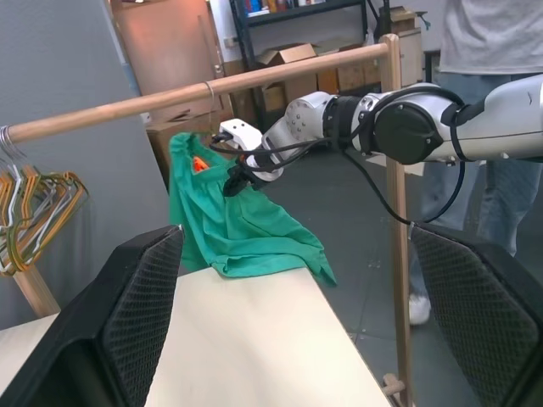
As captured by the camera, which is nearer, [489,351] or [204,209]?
[489,351]

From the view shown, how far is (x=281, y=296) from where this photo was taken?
1.703ft

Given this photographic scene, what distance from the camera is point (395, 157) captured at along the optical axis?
1.124ft

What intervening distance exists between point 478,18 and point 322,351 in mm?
969

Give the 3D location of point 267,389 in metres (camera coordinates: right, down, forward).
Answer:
(-0.003, 0.211, 0.381)

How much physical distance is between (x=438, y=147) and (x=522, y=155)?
0.218 ft

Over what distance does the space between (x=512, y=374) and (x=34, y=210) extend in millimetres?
792

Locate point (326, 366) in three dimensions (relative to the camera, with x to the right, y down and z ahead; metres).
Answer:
(0.066, 0.189, 0.391)

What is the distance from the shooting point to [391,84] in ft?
1.824

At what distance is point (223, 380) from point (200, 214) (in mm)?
312

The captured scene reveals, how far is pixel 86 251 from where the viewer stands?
82.5cm

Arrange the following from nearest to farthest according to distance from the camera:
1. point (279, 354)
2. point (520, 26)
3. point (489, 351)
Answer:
point (489, 351) < point (279, 354) < point (520, 26)

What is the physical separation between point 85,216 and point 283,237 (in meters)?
0.514

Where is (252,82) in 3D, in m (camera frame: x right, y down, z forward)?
(-0.030, -0.211, 0.563)

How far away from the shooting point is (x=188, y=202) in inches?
24.66

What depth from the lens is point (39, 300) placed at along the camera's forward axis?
66.5 centimetres

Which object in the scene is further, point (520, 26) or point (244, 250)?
point (520, 26)

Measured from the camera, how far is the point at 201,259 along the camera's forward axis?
2.192 feet

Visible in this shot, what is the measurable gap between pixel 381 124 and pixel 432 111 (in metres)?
0.048

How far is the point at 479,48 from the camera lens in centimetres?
89.6

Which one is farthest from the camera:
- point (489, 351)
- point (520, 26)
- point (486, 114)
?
point (520, 26)

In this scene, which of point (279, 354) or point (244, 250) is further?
point (244, 250)

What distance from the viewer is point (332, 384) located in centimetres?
36.9
